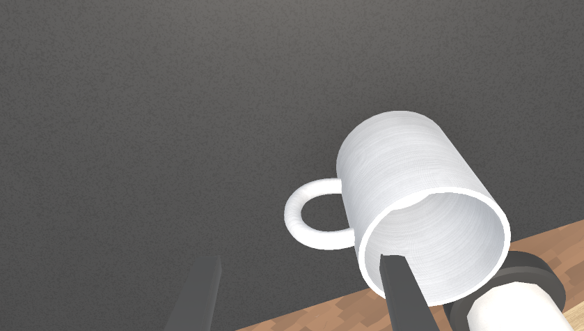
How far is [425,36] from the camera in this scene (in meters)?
0.278

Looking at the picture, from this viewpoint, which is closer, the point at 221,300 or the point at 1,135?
the point at 1,135

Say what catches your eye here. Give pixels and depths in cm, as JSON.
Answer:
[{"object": "mug", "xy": [420, 228], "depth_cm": 30.9}]

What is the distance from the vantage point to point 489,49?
28.3cm

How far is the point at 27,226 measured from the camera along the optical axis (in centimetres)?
33.2

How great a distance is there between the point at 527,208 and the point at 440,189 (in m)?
0.160

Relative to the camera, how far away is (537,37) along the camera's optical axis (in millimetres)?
281

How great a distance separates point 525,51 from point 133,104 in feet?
0.791

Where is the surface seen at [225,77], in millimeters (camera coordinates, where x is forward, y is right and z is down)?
(285, -40, -53)

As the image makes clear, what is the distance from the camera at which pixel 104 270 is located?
1.162 ft

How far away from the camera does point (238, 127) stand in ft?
0.989

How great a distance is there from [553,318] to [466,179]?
162mm

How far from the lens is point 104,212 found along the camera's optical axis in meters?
0.329

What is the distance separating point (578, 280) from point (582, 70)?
182 mm

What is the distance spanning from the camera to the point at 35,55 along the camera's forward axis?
10.79 inches

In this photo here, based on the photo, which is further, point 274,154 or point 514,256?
point 514,256

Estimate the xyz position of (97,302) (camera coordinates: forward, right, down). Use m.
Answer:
(0.370, -0.153, 0.108)
